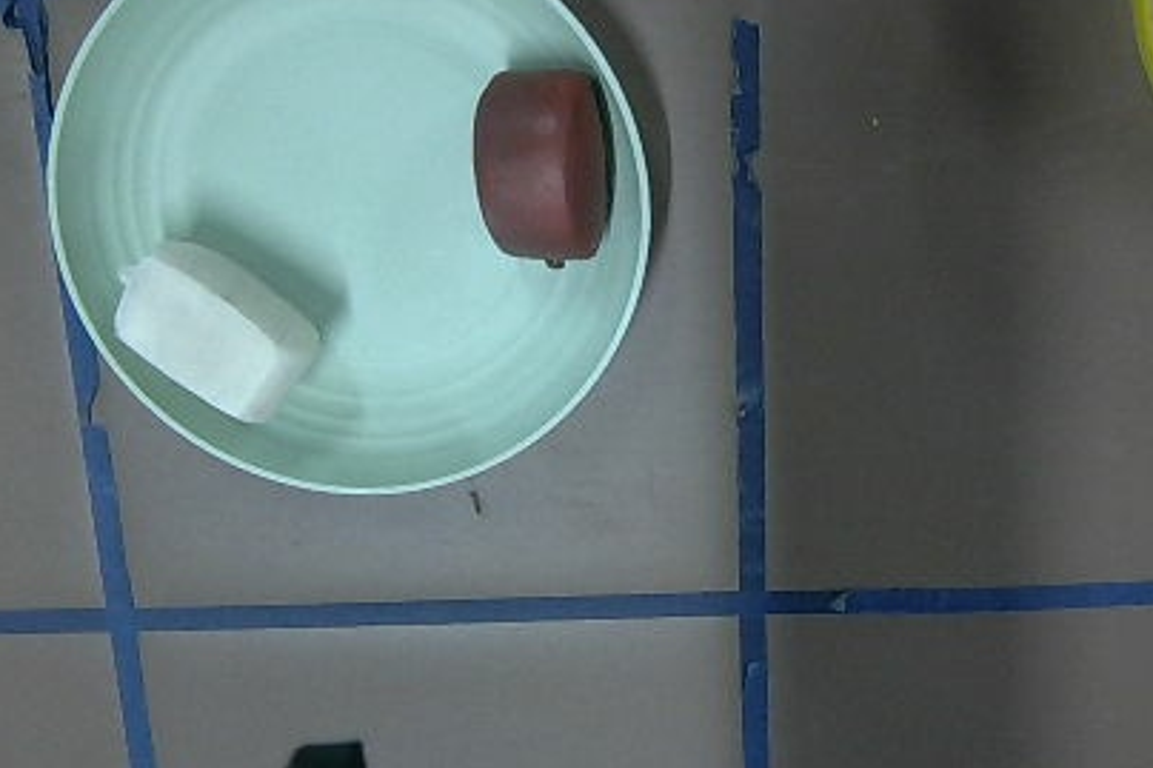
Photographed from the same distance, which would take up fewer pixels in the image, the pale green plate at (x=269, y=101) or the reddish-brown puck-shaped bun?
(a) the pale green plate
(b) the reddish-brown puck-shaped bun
b
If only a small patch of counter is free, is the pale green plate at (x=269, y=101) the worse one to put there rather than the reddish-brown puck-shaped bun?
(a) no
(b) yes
b
